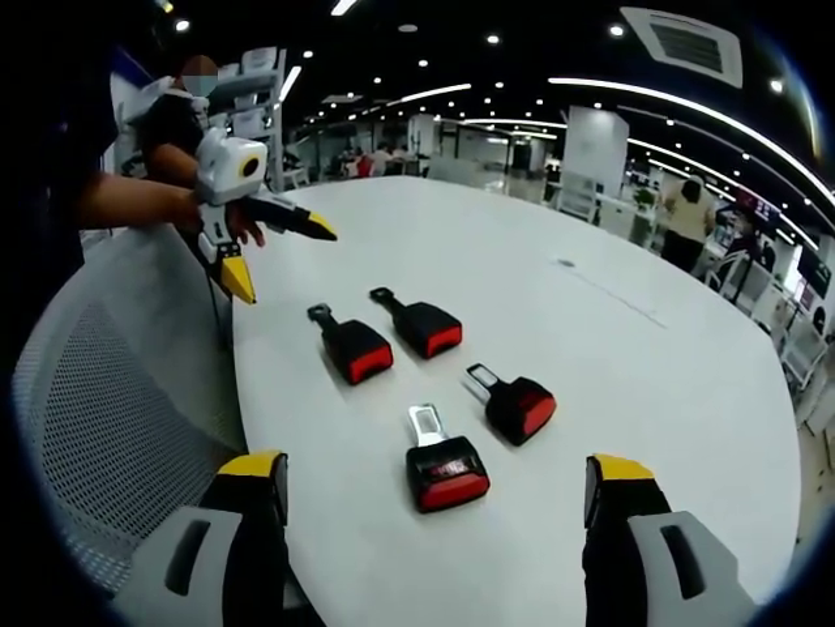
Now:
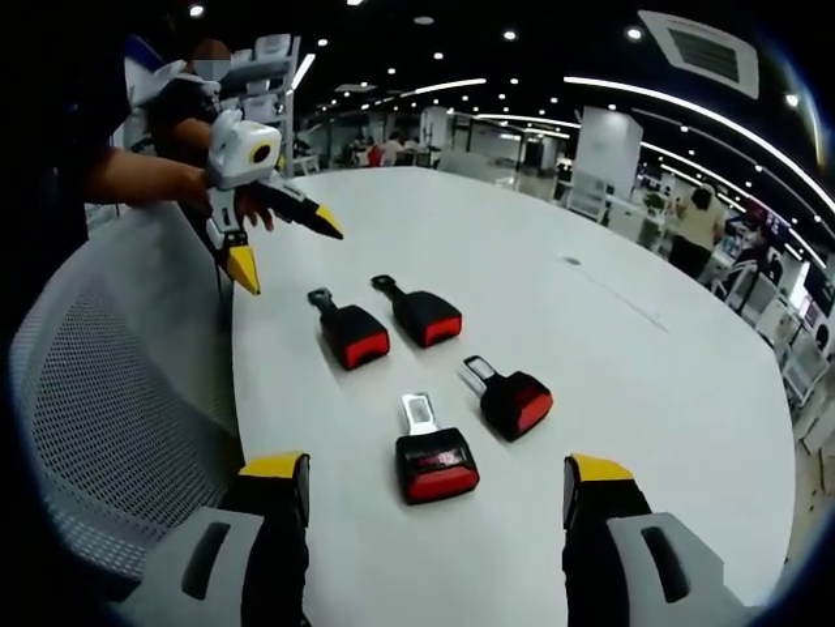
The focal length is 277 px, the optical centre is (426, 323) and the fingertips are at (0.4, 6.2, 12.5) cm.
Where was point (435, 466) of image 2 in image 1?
[447, 474]
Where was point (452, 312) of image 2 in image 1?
[452, 322]
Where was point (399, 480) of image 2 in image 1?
[412, 490]
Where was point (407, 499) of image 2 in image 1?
[420, 508]
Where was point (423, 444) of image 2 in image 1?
[433, 454]
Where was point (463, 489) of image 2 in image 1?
[475, 495]
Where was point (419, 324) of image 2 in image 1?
[421, 336]
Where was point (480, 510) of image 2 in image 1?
[491, 515]
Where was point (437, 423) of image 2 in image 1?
[445, 433]
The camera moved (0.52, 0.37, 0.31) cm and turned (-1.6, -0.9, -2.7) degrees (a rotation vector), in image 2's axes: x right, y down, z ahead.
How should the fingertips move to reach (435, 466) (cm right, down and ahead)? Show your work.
Match in image 1: (447, 474)
Lens distortion: too large to triangulate
Estimated depth ≈ 15.8 cm
Right of the camera ≈ 0.6 cm
Down from the camera ≈ 9.0 cm
Offset = (right, down, depth) - fingertips = (0.6, 9.0, 15.8) - (0.4, 6.2, 12.5) = (0.2, 2.8, 3.3) cm
Between the fingers? no
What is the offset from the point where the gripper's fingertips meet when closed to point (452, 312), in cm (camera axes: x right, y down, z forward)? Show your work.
Match in image 1: (452, 322)
Lens distortion: small
With the camera's turn undone = (452, 322) rotated by (1.6, 0.9, 2.7) degrees = (457, 316)
Shift in x = 457 - 452 = 5 px, too small to triangulate
Estimated depth ≈ 28.9 cm
Right of the camera = (x - centre x) · depth / focal length = (452 - 426) · 28.9 / 277 = 2.7 cm
Down from the camera = (y - centre y) · depth / focal length = (312 - 323) · 28.9 / 277 = -1.1 cm
Offset = (right, down, depth) - fingertips = (2.7, -1.1, 28.9) - (0.4, 6.2, 12.5) = (2.3, -7.3, 16.4) cm
Between the fingers? no
